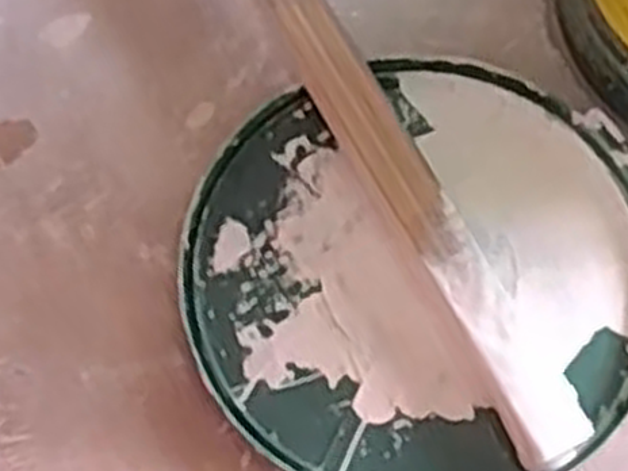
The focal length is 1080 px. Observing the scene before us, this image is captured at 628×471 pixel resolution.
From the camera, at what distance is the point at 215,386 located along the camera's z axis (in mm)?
378

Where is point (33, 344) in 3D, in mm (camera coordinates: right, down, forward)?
(-103, 40, 393)

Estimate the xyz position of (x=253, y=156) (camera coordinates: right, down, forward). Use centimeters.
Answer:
(-2.3, -3.0, 41.2)

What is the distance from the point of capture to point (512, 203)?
40.7 centimetres

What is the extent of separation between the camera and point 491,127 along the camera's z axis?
0.42 meters

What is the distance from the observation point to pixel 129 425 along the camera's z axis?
38.3 cm

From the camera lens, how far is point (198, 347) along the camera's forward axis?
0.38 metres

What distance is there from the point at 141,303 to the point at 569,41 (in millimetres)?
195

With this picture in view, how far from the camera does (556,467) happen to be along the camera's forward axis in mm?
359

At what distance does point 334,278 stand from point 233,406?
0.195 ft

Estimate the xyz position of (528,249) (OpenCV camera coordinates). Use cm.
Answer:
(7.9, 0.5, 39.9)

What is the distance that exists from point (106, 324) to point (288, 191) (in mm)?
84

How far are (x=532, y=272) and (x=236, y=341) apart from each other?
0.362ft

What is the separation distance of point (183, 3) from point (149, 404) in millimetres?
166

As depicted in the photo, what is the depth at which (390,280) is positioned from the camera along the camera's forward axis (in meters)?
0.39

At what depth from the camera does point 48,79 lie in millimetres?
430

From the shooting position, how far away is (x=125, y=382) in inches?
15.28

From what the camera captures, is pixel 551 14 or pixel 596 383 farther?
pixel 551 14

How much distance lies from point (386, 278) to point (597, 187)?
0.286ft

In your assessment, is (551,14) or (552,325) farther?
(551,14)
